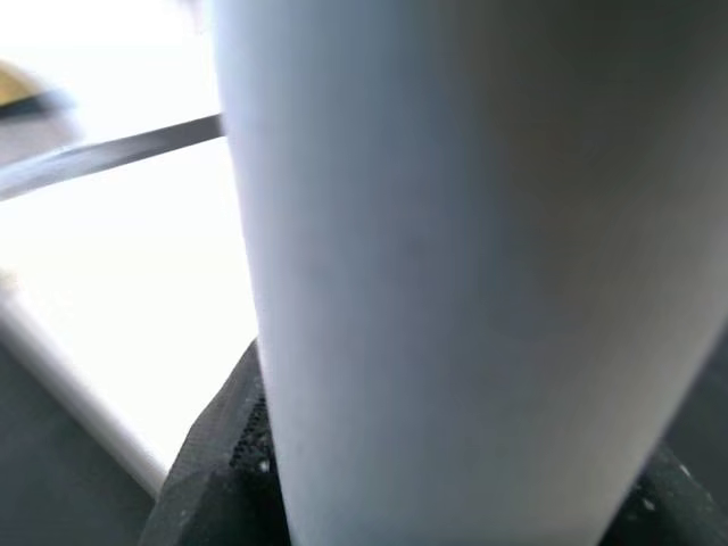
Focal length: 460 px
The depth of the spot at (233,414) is 0.063 meters.
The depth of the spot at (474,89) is 0.040 meters.
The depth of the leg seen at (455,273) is 0.047 meters.
